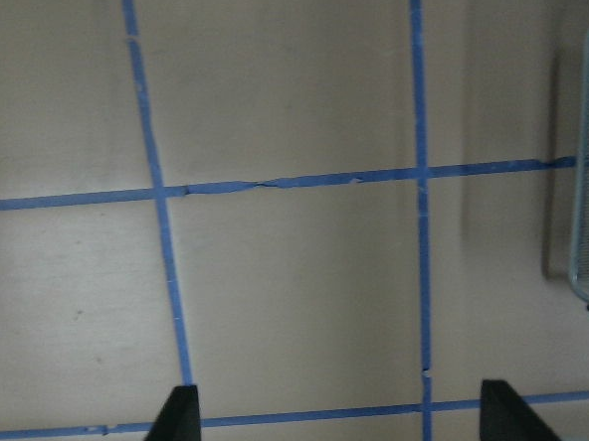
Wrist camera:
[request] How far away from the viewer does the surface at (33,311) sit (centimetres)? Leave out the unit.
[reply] 44.7
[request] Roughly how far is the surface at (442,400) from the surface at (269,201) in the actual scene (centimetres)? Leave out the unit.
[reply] 26.9
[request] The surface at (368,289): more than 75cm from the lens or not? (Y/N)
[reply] N
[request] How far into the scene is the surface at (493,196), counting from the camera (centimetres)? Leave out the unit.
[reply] 41.9
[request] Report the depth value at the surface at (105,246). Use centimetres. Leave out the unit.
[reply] 43.2
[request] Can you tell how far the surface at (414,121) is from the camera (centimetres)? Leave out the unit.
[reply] 40.6
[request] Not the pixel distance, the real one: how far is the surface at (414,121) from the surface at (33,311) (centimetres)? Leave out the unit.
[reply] 39.8
